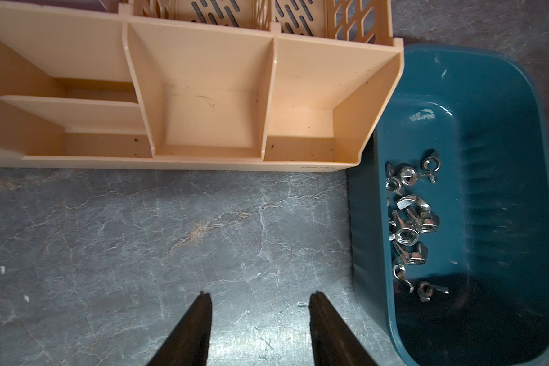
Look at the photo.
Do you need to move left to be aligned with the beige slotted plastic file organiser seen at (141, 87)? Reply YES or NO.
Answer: YES
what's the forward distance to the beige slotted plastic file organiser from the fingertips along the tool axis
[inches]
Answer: 3.1 inches
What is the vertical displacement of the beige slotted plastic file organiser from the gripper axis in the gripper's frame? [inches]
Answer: up by 3.1 inches
